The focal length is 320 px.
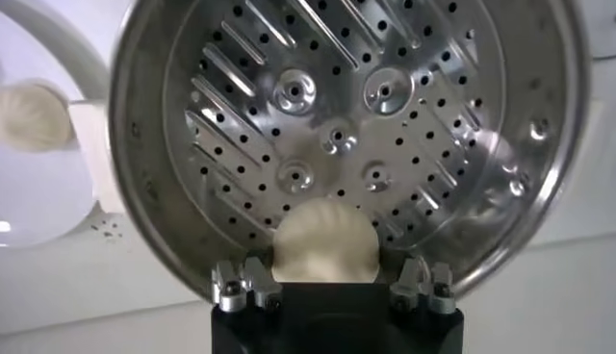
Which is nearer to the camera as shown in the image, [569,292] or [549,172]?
[549,172]

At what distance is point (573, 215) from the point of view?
515 millimetres

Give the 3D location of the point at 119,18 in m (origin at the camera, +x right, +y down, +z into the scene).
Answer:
(-0.211, -0.178, 0.347)

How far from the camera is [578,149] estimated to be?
211 mm

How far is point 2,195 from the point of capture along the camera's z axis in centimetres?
42.2

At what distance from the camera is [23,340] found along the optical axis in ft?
1.752

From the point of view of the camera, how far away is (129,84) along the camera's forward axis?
0.598 feet

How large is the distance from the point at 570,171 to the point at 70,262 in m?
0.620

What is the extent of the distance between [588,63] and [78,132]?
320 mm

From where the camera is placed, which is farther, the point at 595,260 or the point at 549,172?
the point at 595,260

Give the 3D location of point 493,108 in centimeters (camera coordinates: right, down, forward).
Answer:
(14.9, -6.0, 26.1)

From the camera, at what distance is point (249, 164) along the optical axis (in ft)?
0.901

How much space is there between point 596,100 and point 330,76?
414mm

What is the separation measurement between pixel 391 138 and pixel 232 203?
5.95 inches

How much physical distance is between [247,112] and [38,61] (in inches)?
10.90

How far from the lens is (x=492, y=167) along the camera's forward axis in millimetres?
272

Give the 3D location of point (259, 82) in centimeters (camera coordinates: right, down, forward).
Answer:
(-4.0, -7.6, 24.6)

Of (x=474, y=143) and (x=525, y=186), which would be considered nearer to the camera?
(x=525, y=186)

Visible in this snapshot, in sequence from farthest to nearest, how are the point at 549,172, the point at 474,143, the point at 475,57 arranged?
the point at 474,143 > the point at 475,57 > the point at 549,172

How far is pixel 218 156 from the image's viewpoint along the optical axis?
270 mm

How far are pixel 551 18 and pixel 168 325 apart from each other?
2.026 ft

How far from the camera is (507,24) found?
0.730 feet

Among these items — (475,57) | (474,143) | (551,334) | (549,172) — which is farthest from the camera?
(551,334)
